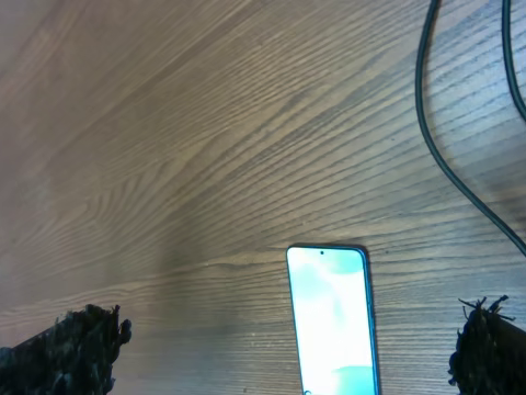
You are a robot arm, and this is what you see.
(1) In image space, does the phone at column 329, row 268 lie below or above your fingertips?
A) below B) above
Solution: B
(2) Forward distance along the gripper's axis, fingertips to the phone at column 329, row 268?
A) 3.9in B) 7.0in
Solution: B
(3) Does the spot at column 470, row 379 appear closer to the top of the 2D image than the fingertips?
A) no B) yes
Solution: A
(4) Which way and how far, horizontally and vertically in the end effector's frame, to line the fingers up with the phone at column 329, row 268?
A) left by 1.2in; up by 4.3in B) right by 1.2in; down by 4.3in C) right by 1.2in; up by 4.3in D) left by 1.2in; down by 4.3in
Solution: B
